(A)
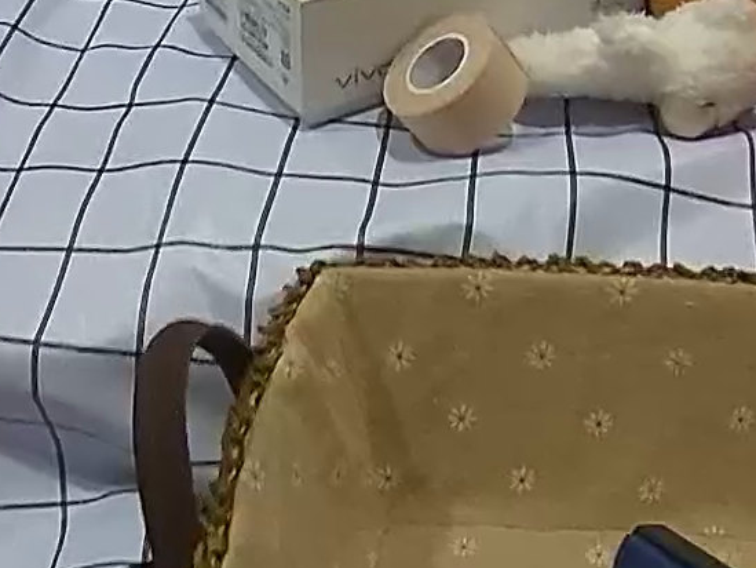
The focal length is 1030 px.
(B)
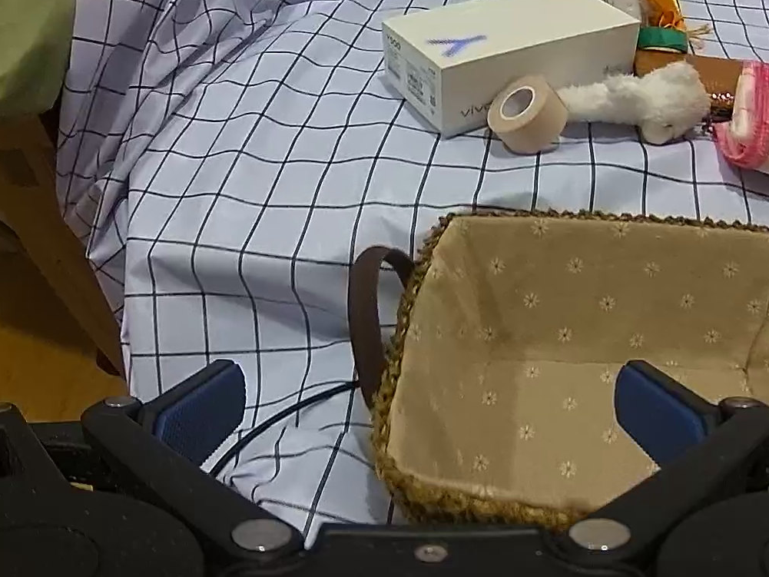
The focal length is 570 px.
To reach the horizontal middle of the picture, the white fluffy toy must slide left.
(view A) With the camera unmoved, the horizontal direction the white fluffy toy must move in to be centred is left.
